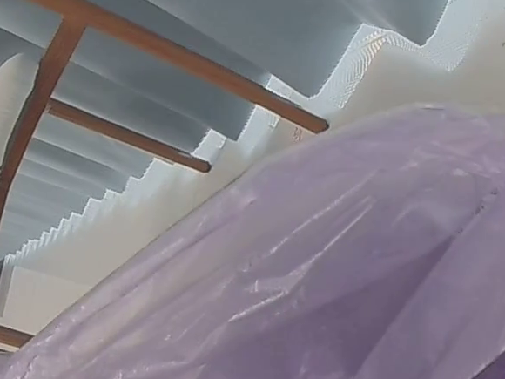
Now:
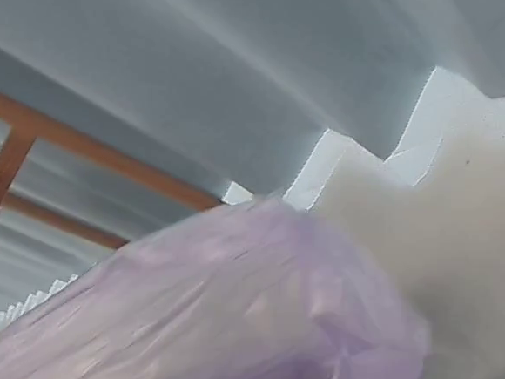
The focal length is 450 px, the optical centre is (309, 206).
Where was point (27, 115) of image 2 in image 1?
[78, 5]
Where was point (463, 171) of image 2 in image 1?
[500, 53]
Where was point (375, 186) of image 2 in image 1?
[413, 71]
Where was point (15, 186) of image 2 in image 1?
[60, 85]
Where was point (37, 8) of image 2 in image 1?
out of view
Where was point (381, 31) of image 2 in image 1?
out of view
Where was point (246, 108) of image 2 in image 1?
[287, 0]
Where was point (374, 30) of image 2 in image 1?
out of view
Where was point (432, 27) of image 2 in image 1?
out of view
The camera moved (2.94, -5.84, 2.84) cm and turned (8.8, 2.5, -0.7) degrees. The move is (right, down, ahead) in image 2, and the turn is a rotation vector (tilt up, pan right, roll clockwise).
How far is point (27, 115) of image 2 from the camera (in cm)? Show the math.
Match in image 1: (78, 5)
Lens distortion: too large to triangulate
Estimated depth: about 42.6 cm
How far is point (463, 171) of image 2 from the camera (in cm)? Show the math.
Match in image 1: (500, 53)
Lens distortion: too large to triangulate
Estimated depth: about 48.4 cm
